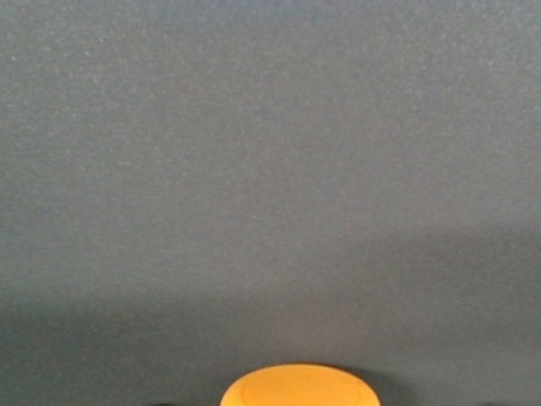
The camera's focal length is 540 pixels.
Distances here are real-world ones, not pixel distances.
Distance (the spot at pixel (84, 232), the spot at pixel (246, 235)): 4.4 cm
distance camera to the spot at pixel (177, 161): 14.7 cm
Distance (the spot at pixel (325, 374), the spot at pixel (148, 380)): 5.1 cm
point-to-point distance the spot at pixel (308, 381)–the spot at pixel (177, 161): 6.8 cm
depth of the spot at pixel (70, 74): 14.8 cm
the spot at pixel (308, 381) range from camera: 14.0 cm
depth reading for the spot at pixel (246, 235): 14.7 cm
